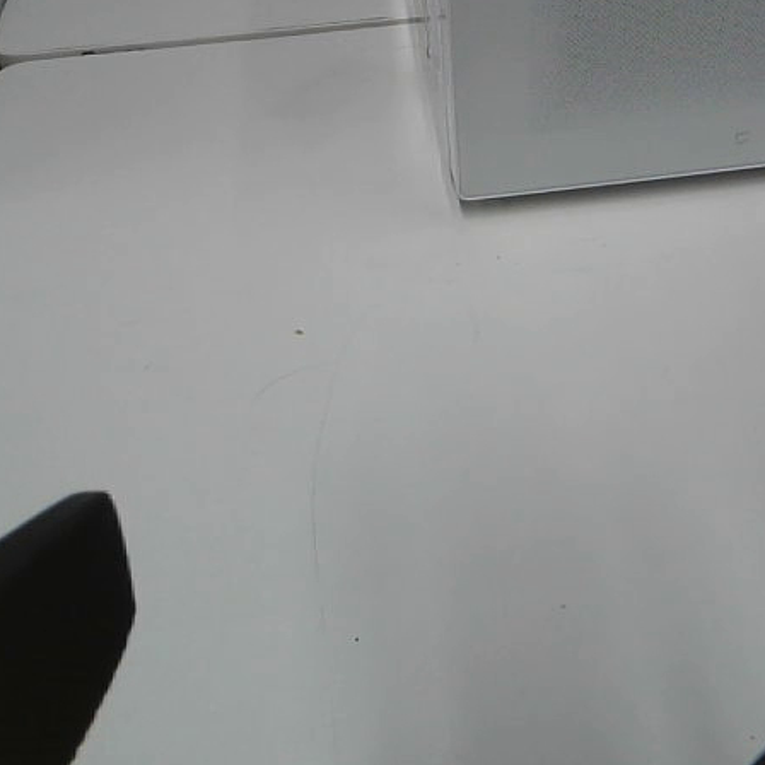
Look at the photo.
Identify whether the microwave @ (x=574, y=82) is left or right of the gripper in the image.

right

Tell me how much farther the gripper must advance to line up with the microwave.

36.9 centimeters

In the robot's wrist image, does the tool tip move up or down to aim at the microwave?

up

